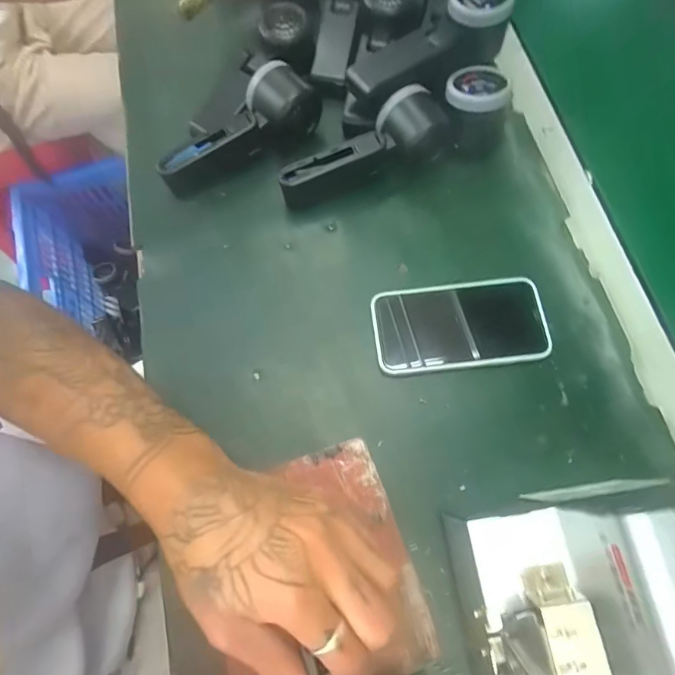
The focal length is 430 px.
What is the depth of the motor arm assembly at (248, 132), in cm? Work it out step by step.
Edges: (175, 196), (301, 76)
Actual size ≈ 16.6 cm
Size in the image = √((301 − 175)² + (196 − 76)²) = 174 px
Distance from the camera = focal length × actual size / size in the image = 430 × 16.6 / 174 = 41.0 cm
